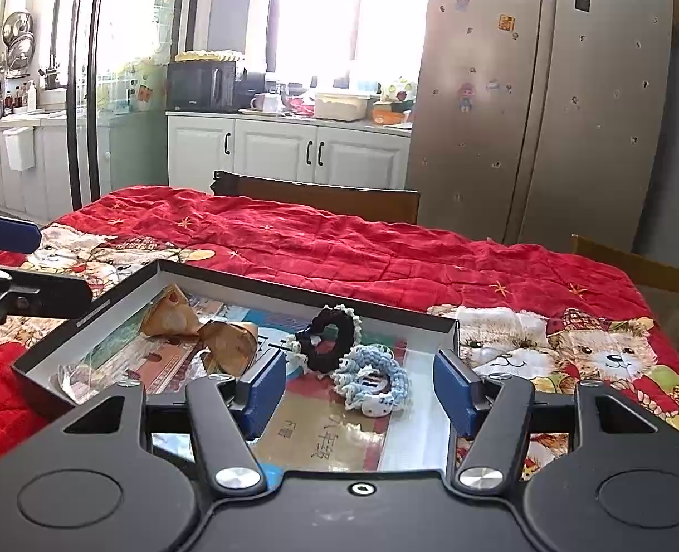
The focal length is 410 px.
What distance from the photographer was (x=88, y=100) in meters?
1.576

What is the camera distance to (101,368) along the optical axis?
1.003 feet

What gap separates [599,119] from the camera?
3.765 feet

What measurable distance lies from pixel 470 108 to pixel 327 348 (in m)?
1.204

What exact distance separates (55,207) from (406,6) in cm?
250.7

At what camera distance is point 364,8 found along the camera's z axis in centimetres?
193.9

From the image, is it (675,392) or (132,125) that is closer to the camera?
(675,392)

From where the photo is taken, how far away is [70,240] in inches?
21.12

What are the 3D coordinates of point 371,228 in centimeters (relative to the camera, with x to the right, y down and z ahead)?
(4.8, -7.3, 63.4)

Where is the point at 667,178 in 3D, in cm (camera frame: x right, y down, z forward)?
(116.5, -33.4, 110.8)

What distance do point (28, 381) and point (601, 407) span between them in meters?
0.331

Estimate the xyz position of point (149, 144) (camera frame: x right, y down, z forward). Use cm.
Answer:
(-110.3, -73.7, 212.5)

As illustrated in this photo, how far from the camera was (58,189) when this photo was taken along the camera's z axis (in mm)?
2206

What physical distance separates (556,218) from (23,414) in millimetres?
1520

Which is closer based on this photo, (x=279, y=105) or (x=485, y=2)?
(x=485, y=2)

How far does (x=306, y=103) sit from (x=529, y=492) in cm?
216.6

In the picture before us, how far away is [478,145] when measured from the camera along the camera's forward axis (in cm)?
132.1

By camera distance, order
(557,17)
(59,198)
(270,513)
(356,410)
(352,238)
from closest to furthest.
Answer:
(270,513) < (356,410) < (352,238) < (557,17) < (59,198)

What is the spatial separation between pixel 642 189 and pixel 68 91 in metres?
2.444

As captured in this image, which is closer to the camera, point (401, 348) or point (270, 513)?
point (270, 513)

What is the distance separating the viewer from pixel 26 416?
246mm

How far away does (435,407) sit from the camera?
0.309 meters

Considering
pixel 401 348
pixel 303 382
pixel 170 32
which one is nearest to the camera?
pixel 303 382
